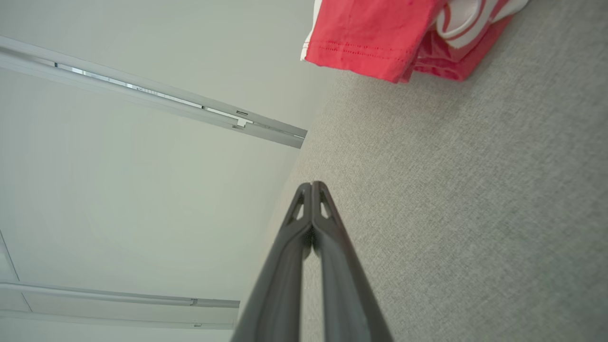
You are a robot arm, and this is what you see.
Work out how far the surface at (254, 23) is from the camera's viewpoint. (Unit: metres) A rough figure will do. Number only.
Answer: 0.62
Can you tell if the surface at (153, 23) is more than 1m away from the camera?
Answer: No.
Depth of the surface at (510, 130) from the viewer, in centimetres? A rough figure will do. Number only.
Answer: 13
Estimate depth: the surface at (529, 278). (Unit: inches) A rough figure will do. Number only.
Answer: 4
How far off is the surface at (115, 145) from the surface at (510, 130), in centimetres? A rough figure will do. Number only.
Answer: 94
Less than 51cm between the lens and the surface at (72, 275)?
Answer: No.
